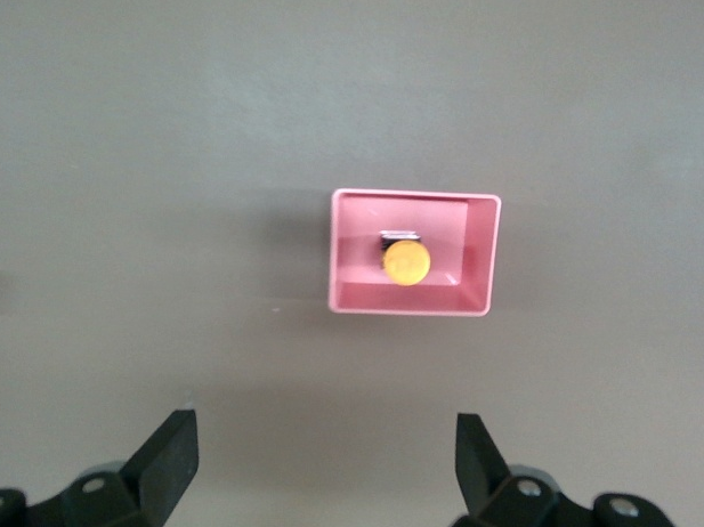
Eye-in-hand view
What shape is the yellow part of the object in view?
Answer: Round
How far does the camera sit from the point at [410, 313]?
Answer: 39.7 cm
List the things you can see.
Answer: container, round-topped object, gripper fingers, plain surface
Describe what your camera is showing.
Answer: A pink rectangular container holding a small object with a round yellow top sits on a plain grey surface, with two black gripper fingers at the bottom of the view.
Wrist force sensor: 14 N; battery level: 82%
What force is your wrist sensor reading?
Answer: My wrist force sensor reads 14 N.
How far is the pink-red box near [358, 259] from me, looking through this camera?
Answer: 45.5 cm
